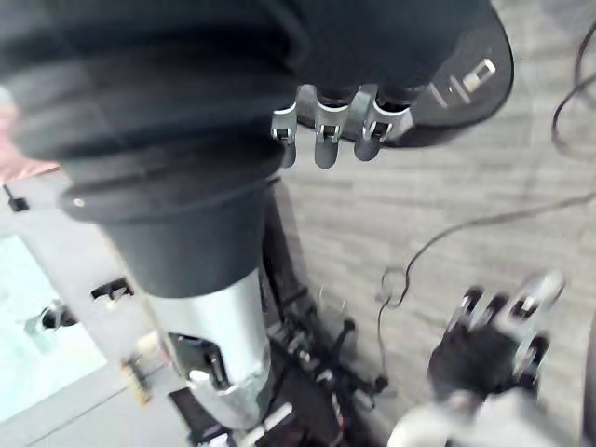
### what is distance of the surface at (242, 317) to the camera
The range from the camera to the surface at (242, 317) is 8.1 centimetres.

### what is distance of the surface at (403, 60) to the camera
The range from the camera to the surface at (403, 60) is 5.9 centimetres.

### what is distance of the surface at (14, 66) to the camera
The range from the camera to the surface at (14, 66) is 4.4 centimetres.

